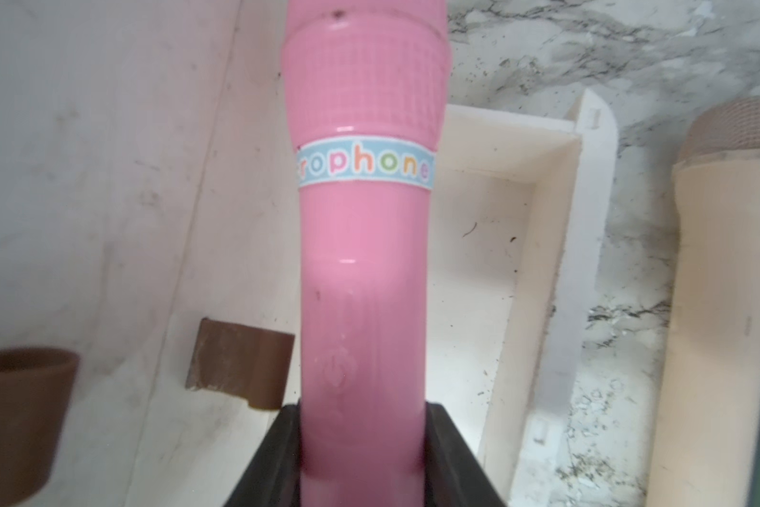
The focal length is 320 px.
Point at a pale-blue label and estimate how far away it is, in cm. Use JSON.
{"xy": [385, 159], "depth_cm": 6.9}
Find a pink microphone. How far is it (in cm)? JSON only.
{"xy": [366, 53], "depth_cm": 6.7}
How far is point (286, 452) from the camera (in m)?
0.08
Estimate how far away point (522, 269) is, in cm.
20.0
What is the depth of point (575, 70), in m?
0.21
